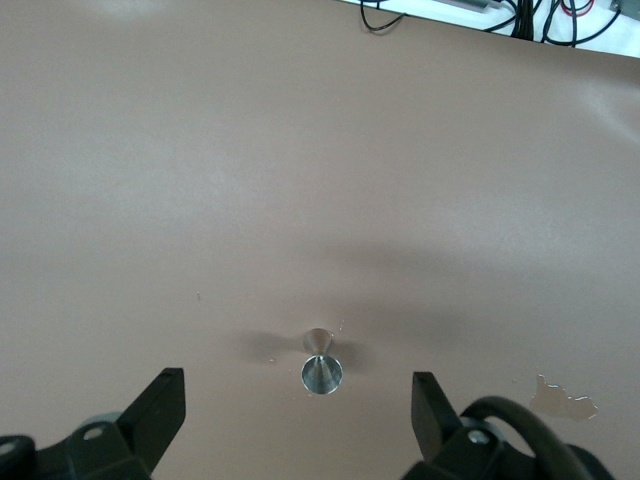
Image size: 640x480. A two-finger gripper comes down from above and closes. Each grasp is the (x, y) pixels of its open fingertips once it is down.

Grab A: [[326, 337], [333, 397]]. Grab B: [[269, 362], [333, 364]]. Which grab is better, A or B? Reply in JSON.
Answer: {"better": "A", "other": "finger_hits_object"}

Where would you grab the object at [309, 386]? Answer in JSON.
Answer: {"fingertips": [[293, 372], [347, 363]]}

